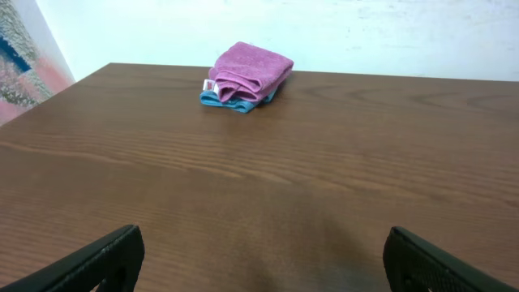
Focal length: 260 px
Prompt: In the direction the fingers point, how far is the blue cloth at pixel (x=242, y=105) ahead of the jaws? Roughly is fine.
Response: Around 37 centimeters forward.

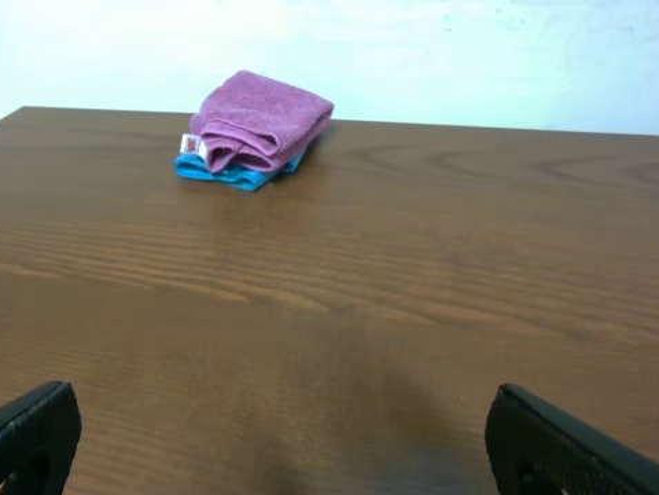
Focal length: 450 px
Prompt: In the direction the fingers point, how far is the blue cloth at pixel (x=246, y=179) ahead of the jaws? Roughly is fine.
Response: Around 38 centimeters forward.

